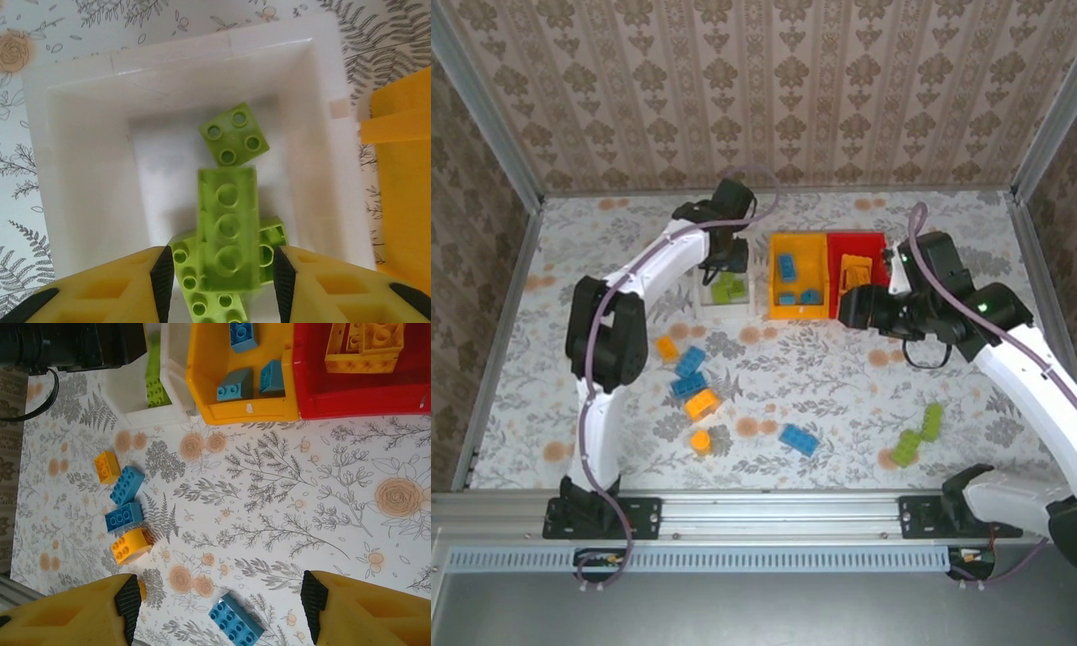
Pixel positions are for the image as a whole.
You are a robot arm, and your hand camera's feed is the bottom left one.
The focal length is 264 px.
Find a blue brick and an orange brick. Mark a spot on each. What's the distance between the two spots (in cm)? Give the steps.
Blue brick: at (232, 620), depth ≈ 31.9 cm
Orange brick: at (131, 545), depth ≈ 38.3 cm
Offset across the image ≈ 16.3 cm
Depth offset = 38.3 − 31.9 = 6.4 cm
Straight-line distance = √(offset across the image² + depth offset²) = √(16.3² + 6.4²) = 17.5 cm
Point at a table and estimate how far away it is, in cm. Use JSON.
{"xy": [303, 491], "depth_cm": 30.5}
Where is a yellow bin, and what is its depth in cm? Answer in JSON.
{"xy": [202, 390], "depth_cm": 31.2}
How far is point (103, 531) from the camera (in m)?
0.470
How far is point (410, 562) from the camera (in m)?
0.252
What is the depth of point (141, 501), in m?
0.428
